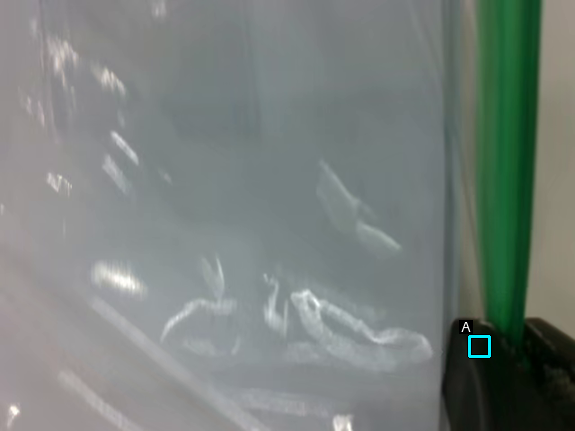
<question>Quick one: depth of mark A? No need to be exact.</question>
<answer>around 11 centimeters</answer>
